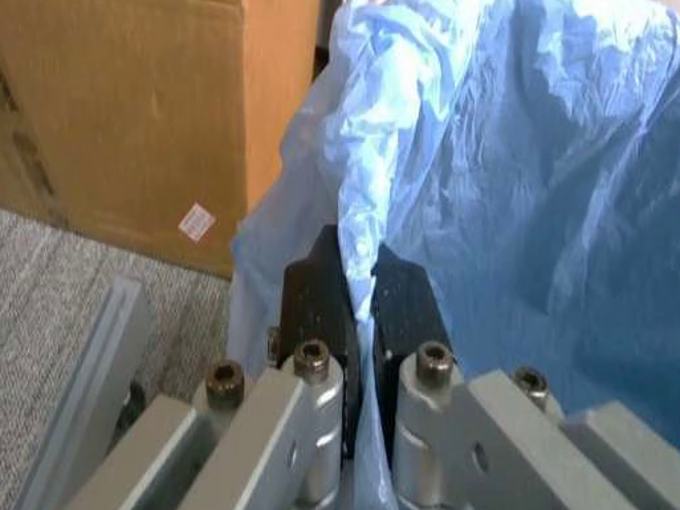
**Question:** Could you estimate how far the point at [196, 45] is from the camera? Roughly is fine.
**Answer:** 356 mm.

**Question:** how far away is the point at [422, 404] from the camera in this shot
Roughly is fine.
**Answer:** 87 mm.

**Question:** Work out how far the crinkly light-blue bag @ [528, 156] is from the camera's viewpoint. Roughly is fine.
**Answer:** 194 mm.

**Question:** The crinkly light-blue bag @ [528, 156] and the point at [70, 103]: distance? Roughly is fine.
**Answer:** 417 mm.

